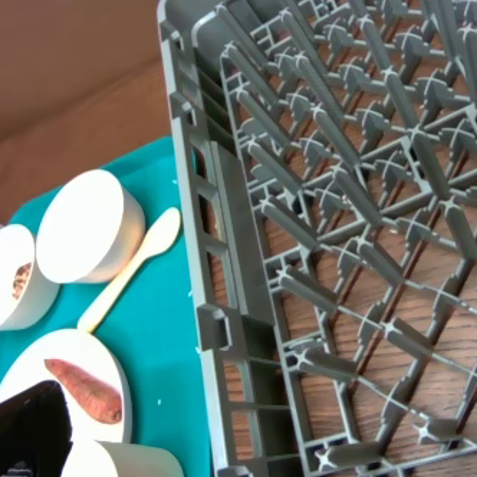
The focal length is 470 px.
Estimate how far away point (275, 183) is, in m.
0.408
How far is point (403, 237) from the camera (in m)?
0.353
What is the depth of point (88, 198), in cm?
47.3
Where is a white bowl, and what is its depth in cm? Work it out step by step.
Pixel: (94, 223)
Endpoints: (45, 275), (127, 193)
Span in pixels = sqrt((127 - 45)**2 + (275 - 193)**2) = 116 px
Actual span ~ 11.6 cm
Depth = focal length * actual span / span in pixels = 470 * 11.6 / 116 = 47.0 cm
